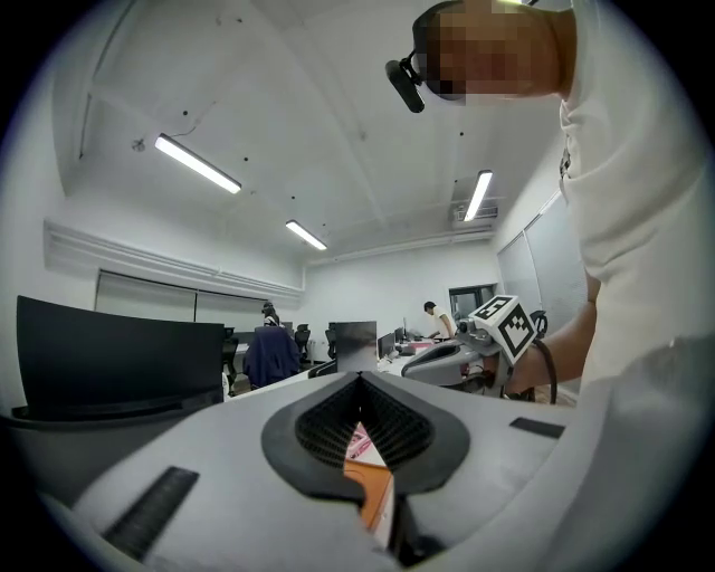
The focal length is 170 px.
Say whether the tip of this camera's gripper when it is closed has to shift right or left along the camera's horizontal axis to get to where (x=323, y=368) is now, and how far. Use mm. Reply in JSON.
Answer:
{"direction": "left", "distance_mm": 171}

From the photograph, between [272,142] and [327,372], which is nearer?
[327,372]

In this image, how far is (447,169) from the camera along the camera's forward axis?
236.1cm

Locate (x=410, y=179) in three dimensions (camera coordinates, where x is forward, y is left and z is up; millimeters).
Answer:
(2699, -962, 1909)

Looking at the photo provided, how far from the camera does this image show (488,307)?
0.220 metres

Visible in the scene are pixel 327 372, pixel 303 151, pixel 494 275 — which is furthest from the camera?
pixel 494 275

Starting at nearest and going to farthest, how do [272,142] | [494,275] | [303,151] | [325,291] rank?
[272,142] → [303,151] → [494,275] → [325,291]

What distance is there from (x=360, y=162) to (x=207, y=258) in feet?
10.574

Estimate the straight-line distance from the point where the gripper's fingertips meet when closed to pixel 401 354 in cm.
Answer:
209.2

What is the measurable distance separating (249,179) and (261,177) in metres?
0.219

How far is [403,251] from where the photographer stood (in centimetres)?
398.3

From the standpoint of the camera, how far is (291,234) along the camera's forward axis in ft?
13.053

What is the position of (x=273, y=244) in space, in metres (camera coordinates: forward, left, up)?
(4.101, 2.215, 1.058)

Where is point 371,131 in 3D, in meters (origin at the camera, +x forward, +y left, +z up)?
(1.820, -0.189, 2.082)

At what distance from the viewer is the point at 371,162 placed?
2347mm

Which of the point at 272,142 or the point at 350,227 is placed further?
the point at 350,227

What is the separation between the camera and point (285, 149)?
190.1 centimetres

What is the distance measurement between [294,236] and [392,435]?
455.4 centimetres

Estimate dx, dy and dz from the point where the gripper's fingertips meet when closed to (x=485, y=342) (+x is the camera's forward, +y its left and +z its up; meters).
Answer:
(0.077, -0.162, -0.024)

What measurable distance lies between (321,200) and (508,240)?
3648mm

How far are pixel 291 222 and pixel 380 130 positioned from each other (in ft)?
6.568

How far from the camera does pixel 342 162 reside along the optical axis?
227.4cm

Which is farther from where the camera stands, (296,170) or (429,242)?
(429,242)

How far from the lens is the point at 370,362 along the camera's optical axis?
0.948 metres

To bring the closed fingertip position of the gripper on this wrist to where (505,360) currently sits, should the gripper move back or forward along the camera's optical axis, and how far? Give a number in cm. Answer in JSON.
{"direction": "forward", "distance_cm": 5.4}

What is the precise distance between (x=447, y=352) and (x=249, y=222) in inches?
167.36

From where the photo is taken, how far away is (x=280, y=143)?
5.893ft
